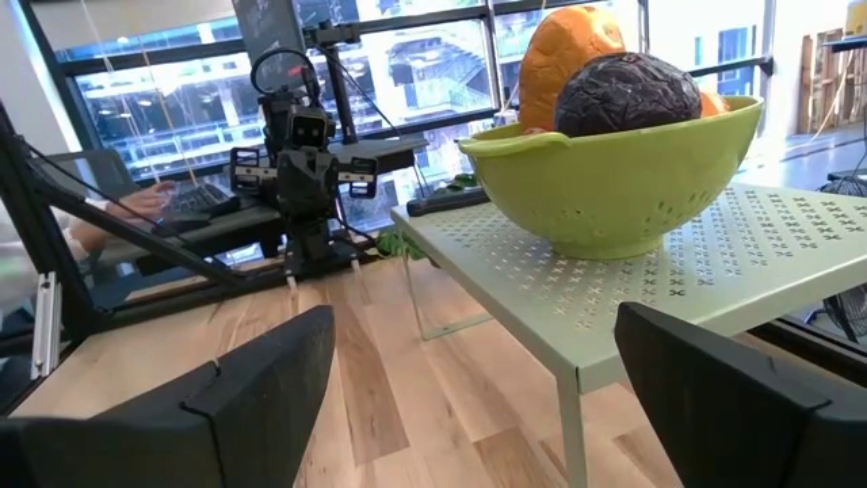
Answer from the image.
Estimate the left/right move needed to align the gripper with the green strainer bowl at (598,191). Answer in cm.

5.7 centimeters to the right.

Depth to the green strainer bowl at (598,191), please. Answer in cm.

Around 18.9 centimeters.

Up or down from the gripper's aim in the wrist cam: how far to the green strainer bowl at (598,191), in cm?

1.1 centimeters up.

